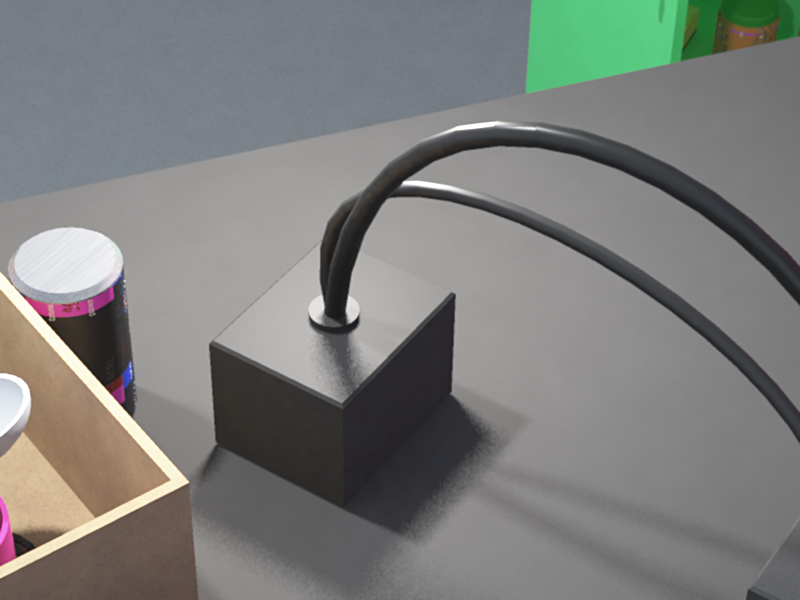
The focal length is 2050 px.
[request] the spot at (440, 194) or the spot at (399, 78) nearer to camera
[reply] the spot at (440, 194)
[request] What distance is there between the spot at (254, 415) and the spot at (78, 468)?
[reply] about 0.11 m
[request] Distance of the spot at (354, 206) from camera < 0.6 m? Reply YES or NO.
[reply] NO
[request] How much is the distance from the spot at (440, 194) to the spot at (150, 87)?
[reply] about 2.01 m
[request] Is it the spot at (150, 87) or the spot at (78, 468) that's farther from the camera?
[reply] the spot at (150, 87)
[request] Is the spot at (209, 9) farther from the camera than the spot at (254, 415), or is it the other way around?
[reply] the spot at (209, 9)
